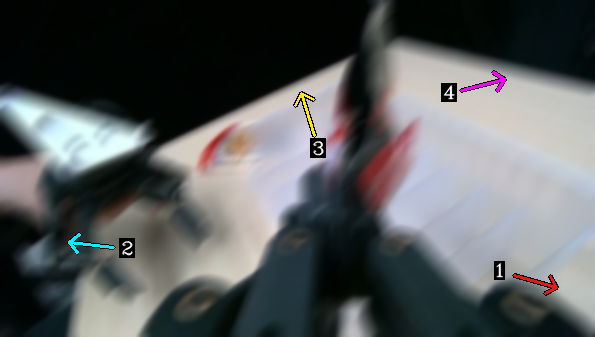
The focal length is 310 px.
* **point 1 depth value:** 8in
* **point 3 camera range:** 21in
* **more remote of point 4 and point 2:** point 4
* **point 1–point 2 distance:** 14in
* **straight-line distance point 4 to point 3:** 12in
